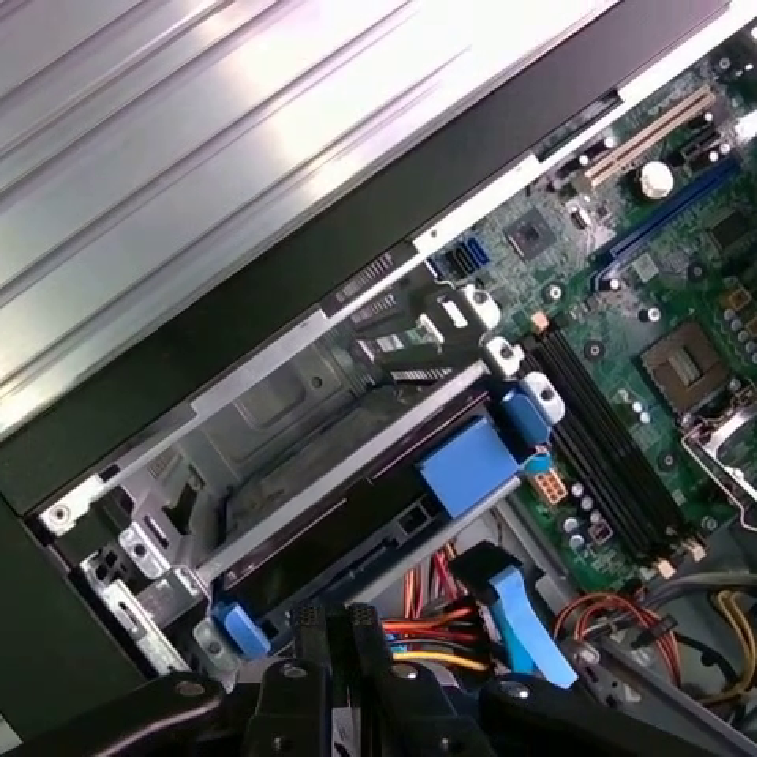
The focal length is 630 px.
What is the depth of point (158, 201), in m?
0.335
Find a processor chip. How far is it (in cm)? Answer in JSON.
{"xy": [686, 369], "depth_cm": 34.6}
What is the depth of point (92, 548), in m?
0.168
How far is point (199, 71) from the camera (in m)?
0.336
